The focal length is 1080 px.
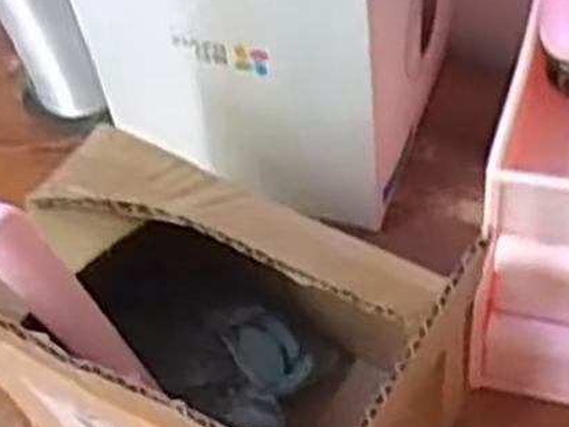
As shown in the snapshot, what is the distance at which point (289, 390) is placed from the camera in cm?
34.3

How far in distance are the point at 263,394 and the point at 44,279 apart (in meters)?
0.093

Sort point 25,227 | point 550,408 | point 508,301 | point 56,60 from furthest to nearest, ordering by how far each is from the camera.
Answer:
point 56,60 → point 550,408 → point 508,301 → point 25,227

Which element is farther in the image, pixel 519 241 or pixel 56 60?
pixel 56 60

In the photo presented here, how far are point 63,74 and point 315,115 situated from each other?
0.429 ft

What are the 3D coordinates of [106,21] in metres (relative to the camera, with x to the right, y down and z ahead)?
(-0.059, -0.063, 0.366)

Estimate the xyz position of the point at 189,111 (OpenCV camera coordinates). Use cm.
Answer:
(-3.4, -3.6, 38.9)

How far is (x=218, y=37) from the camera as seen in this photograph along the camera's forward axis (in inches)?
13.91

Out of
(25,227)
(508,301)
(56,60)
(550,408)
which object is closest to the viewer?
(25,227)

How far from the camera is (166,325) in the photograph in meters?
0.367

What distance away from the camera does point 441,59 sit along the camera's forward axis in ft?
1.315

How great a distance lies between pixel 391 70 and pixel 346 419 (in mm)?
113

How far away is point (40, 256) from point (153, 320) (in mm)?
100

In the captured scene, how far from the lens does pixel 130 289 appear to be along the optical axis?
1.229 feet

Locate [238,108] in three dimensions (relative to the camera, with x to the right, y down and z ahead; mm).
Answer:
(-16, -36, 377)

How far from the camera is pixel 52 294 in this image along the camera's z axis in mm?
277

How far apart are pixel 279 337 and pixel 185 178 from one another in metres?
0.073

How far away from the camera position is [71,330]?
28.3 cm

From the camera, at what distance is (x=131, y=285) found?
37.5cm

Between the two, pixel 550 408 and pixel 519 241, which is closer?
pixel 519 241

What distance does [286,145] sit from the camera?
1.255ft

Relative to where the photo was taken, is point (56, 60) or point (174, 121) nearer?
point (174, 121)

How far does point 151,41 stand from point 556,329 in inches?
6.39
